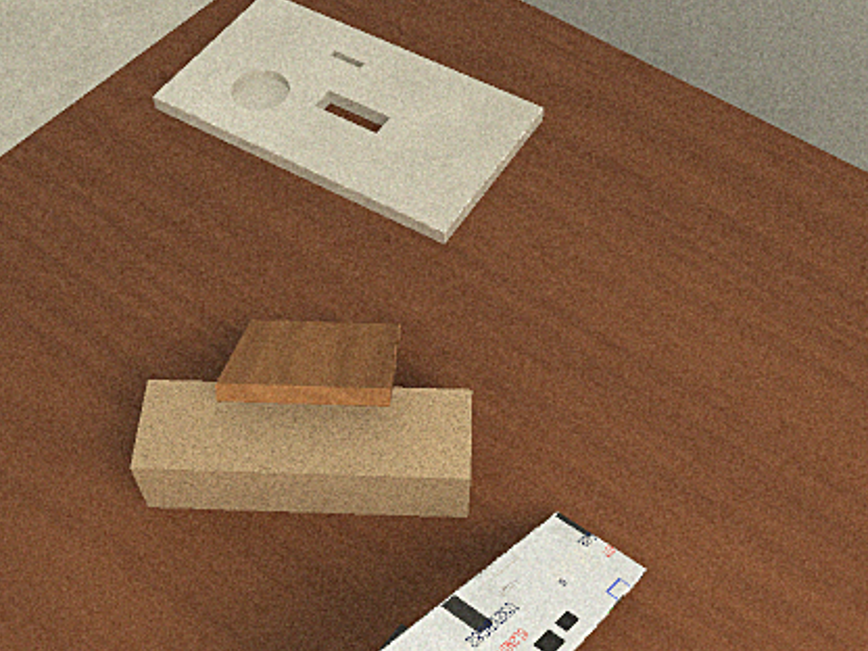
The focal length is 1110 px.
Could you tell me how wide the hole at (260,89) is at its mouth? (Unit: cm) 3.0 cm
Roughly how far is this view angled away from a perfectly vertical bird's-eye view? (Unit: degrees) 37°
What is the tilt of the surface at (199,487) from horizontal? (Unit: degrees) 90°
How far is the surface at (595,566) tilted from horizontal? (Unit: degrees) 36°
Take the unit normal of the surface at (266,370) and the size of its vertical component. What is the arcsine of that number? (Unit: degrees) 55°
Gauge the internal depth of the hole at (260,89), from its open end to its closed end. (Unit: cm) 0.5 cm
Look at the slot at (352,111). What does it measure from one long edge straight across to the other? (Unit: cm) 1.3 cm
